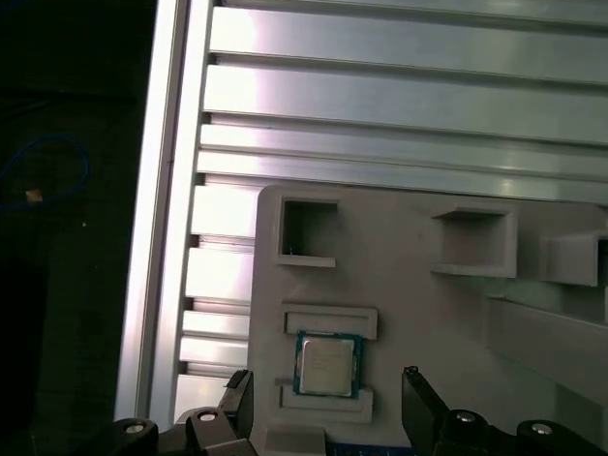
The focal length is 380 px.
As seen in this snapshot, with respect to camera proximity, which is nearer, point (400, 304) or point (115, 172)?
point (400, 304)

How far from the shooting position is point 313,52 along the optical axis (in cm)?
25.1

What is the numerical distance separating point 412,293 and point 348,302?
40 mm

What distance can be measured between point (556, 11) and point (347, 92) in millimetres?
150

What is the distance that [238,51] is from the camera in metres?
0.252

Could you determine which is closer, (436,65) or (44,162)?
(436,65)

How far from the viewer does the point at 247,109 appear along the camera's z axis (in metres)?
0.249

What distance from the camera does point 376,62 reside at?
250mm

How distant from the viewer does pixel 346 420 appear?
229 mm

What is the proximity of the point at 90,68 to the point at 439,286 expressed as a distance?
50.75 inches

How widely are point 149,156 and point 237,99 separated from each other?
6.8 cm

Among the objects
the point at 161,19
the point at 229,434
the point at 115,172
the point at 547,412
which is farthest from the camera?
the point at 115,172

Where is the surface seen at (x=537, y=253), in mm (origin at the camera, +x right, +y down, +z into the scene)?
(146, 16, 236)

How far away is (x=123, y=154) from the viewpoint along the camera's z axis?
3.747ft

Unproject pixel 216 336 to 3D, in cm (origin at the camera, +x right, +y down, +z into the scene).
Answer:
(-5.5, 6.9, 24.2)

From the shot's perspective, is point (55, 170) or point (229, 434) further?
point (55, 170)

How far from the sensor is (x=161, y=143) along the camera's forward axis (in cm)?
24.9

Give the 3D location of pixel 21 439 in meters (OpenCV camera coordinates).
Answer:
(-0.806, 0.603, 1.083)

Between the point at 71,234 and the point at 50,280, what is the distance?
14.5 cm

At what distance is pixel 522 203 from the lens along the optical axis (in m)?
0.239

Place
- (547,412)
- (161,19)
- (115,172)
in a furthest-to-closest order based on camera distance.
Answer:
(115,172), (161,19), (547,412)

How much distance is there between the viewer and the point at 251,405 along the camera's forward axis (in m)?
0.139

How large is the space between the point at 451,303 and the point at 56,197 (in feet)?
4.047
